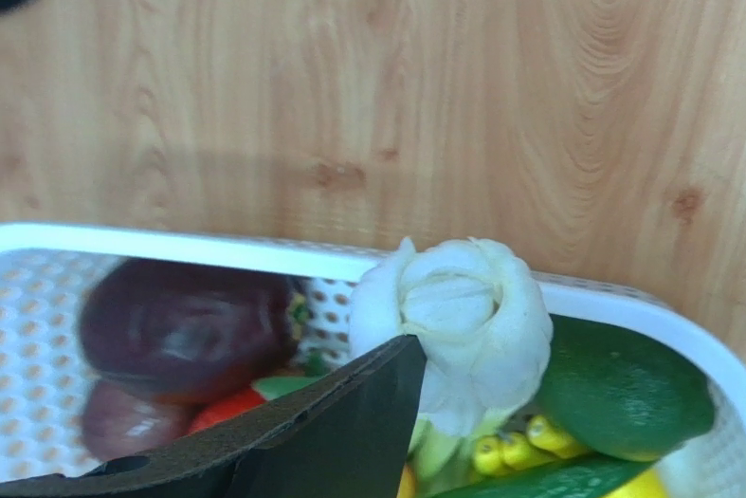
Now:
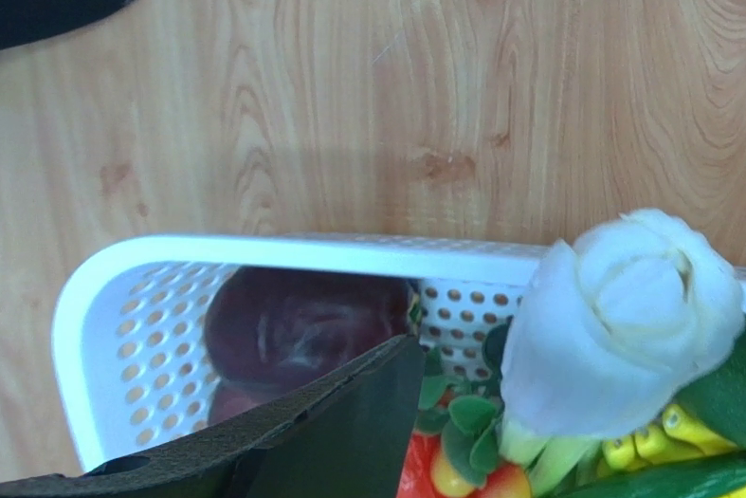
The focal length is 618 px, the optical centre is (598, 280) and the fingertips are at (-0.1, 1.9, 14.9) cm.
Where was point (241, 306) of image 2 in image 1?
[117, 298]
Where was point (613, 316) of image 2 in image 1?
[414, 322]
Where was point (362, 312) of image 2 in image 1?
[241, 308]
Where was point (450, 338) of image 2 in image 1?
[336, 341]
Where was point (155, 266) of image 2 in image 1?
[29, 252]
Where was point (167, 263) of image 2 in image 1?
[42, 250]
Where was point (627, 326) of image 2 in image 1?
[424, 331]
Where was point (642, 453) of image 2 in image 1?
[507, 461]
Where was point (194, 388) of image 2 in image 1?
[72, 381]
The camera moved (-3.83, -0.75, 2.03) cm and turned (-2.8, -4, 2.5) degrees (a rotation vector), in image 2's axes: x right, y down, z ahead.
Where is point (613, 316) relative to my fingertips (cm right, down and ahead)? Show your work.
In image 1: (414, 322)
Lens distortion: small
With the camera's turn undone = (414, 322) rotated by (2.8, 4, -2.5) degrees = (462, 298)
Parallax in x = 462 - 613 = -151 px
Pixels from centre = 462 - 598 = -136 px
Depth = (focal length · move right - pixels from centre · move ahead) / parallax = (618 · (-3.83) - (-136) · 2.03) / (-151) = (-2366.94 - (-276.08)) / (-151) = -2090.86 / (-151) = 13.8 cm
Right of the camera = (x - centre x) · depth / focal length = (613 - 598) · 13.8 / 618 = 0.3 cm
Down from the camera = (y - centre y) · depth / focal length = (316 - 280) · 13.8 / 618 = 0.8 cm
From the fingertips = (right, down, depth) - fingertips = (0.3, 0.8, 13.8) - (-0.1, 1.9, 14.9) = (0.4, -1.1, -1.1) cm
Between the fingers? maybe
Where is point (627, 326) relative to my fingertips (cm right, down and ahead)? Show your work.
In image 1: (424, 331)
Lens distortion: small
With the camera's turn undone = (424, 331) rotated by (2.8, 4, -2.5) degrees = (472, 307)
Parallax in x = 472 - 627 = -155 px
Pixels from centre = 472 - 598 = -126 px
Depth = (focal length · move right - pixels from centre · move ahead) / parallax = (618 · (-3.83) - (-126) · 2.03) / (-155) = (-2366.94 - (-255.78)) / (-155) = -2111.16 / (-155) = 13.6 cm
Right of the camera = (x - centre x) · depth / focal length = (627 - 598) · 13.6 / 618 = 0.6 cm
Down from the camera = (y - centre y) · depth / focal length = (326 - 280) · 13.6 / 618 = 1.0 cm
From the fingertips = (right, down, depth) - fingertips = (0.6, 1.0, 13.6) - (-0.1, 1.9, 14.9) = (0.7, -0.9, -1.3) cm
Between the fingers? maybe
